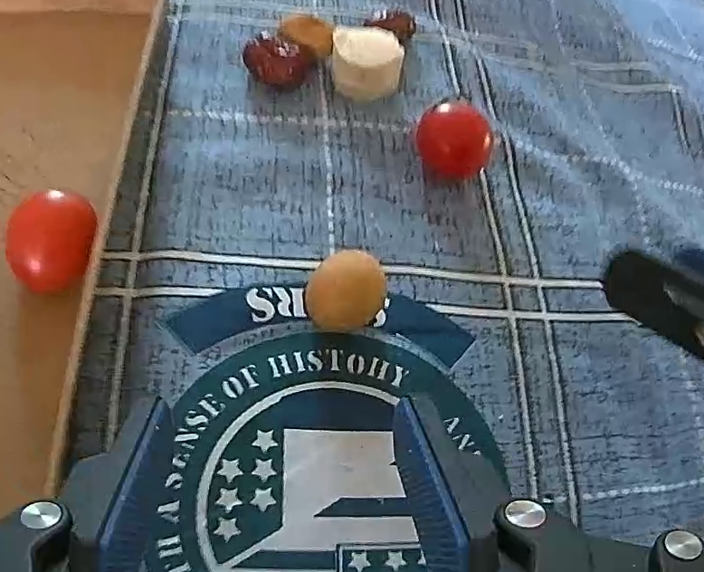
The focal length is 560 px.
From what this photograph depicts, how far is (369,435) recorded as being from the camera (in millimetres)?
176

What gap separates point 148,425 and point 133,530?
2.4 centimetres

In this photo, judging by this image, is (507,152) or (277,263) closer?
(277,263)

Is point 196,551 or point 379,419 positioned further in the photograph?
point 379,419

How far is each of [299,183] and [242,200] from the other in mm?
24

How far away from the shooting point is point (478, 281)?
8.37 inches

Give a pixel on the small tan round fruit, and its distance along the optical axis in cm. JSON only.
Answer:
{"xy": [347, 288], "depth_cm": 17.8}

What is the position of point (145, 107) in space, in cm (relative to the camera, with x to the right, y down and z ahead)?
(-8.8, -7.7, 21.9)

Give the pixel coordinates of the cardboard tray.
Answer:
(120, 105)

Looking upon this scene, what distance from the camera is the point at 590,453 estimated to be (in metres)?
0.188

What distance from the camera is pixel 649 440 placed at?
194 millimetres

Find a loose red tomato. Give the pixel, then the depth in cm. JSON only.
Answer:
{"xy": [452, 138], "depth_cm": 21.5}

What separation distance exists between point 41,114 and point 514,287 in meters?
0.209

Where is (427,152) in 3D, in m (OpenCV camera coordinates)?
(0.031, -0.053, 0.221)

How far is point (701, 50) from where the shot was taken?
364mm

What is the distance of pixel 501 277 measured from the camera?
8.50 inches

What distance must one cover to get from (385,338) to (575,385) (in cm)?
7.8

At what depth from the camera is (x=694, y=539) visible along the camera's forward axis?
70 mm

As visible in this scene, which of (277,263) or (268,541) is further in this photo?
(277,263)

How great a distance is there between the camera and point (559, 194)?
0.243m
